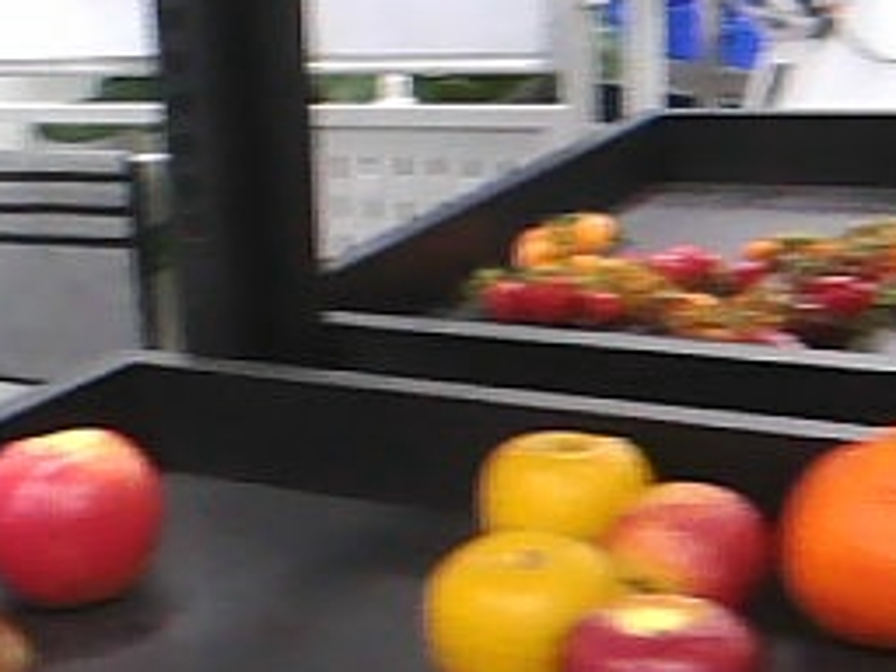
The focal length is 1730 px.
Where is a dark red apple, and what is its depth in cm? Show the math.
Position in the image: (698, 540)
Opposite edges: (618, 523), (768, 556)
Span in pixels = sqrt((768 - 618)^2 + (556 - 523)^2) = 154 px
Actual span ≈ 6.7 cm
Distance from the camera = focal length * actual span / span in pixels = 1730 * 6.7 / 154 = 75.3 cm
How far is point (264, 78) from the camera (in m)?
1.025
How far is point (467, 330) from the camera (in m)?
1.058
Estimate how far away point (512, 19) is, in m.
1.621
